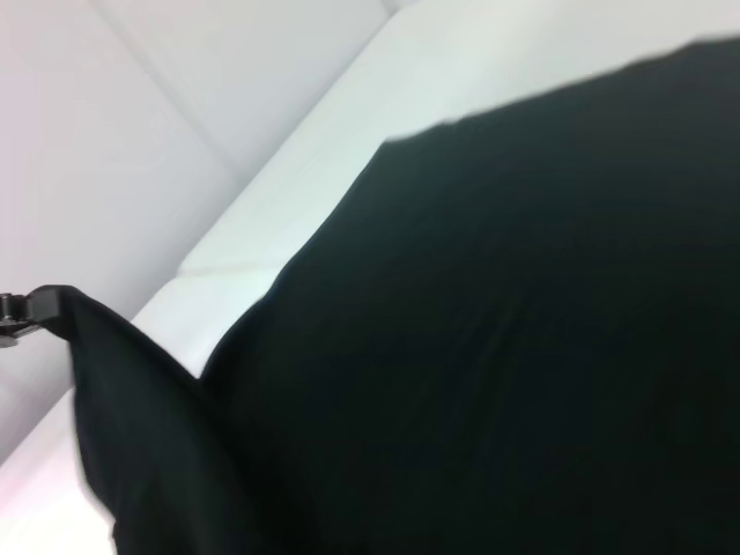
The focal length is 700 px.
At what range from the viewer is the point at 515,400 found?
38.7 centimetres

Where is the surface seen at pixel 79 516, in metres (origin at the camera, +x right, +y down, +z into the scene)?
(-0.243, 0.194, 0.578)

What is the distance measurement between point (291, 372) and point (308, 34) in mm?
684

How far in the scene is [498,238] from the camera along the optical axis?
510mm

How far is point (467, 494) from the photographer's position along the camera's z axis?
1.181ft

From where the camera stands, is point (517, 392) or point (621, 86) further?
point (621, 86)

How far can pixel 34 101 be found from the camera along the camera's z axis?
2.750 ft

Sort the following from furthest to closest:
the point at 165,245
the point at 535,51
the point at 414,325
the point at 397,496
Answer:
the point at 165,245, the point at 535,51, the point at 414,325, the point at 397,496

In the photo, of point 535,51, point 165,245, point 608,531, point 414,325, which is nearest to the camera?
point 608,531

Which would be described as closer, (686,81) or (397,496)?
(397,496)

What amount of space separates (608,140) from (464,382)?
0.735ft

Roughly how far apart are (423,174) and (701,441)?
1.338 ft

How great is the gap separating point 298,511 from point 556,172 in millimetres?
304

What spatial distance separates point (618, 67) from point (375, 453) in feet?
1.26

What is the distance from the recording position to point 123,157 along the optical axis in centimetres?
91.0

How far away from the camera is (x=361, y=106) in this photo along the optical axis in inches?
36.69

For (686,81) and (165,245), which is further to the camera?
(165,245)

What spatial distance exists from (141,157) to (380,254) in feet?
1.55

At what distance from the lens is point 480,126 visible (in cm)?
66.7

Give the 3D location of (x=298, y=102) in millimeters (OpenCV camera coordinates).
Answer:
(-118, -269, 1066)

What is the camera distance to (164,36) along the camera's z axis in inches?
36.61

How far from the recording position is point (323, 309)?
58.8 centimetres

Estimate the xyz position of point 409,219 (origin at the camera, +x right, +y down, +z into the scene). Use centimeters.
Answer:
(2.9, -5.3, 61.6)
